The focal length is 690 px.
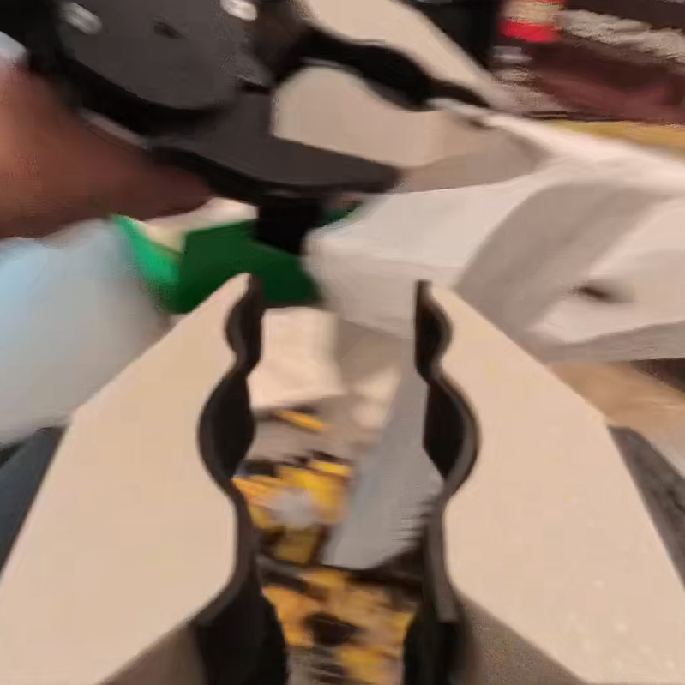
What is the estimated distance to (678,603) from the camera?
0.07 meters

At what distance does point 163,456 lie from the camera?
0.09 meters

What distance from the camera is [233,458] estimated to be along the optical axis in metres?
0.10

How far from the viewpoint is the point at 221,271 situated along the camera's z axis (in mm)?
558

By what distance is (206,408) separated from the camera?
0.10 meters

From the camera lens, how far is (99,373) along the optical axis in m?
0.53

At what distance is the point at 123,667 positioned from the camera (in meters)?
0.06

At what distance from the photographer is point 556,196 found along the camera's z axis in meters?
0.20

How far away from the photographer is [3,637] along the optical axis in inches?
2.63
